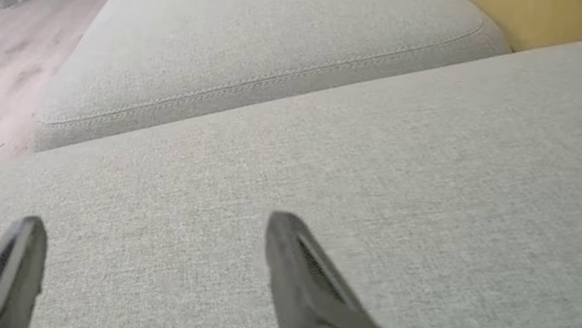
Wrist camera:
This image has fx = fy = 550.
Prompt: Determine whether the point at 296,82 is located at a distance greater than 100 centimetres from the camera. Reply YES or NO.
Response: NO

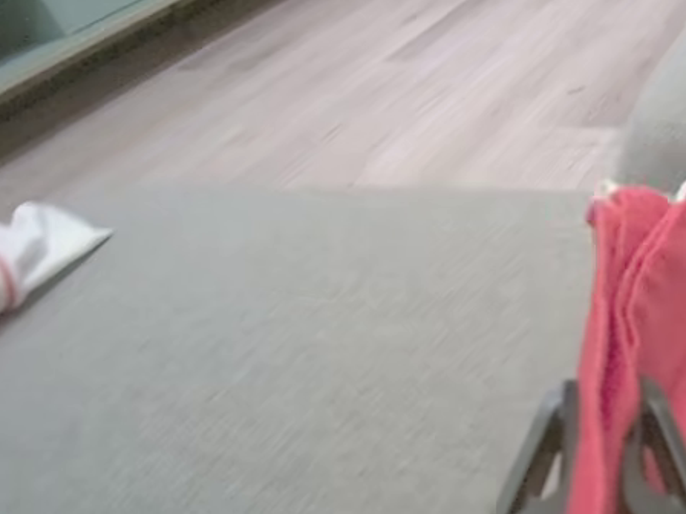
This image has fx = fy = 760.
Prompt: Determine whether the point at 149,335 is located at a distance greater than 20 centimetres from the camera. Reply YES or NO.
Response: YES

